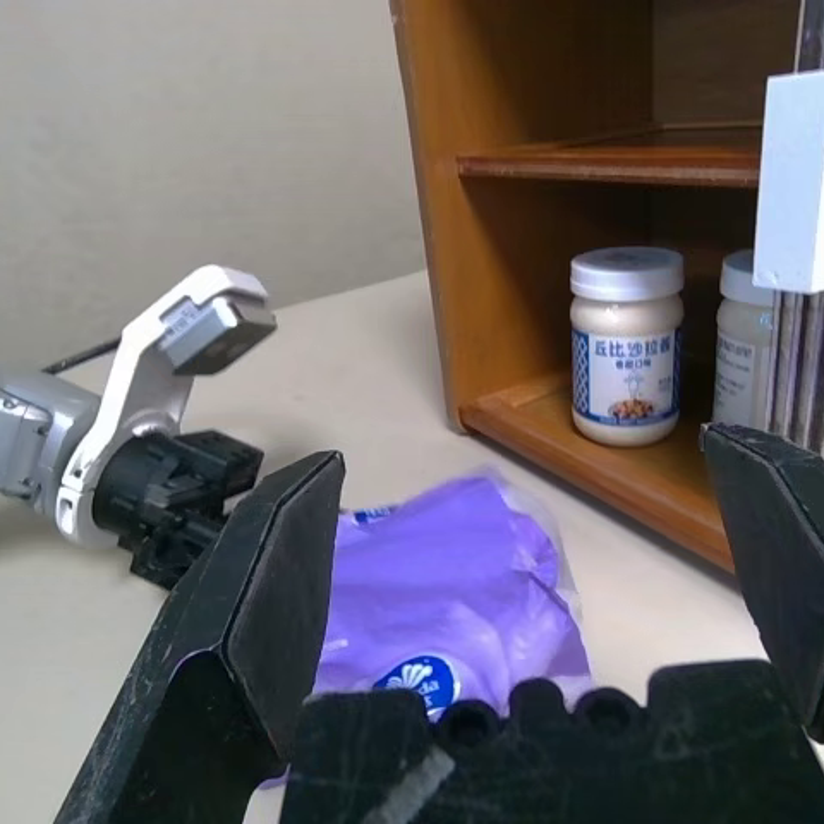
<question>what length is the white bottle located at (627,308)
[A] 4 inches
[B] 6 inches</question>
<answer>[A]</answer>
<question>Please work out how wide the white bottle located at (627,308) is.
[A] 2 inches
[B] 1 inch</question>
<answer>[A]</answer>
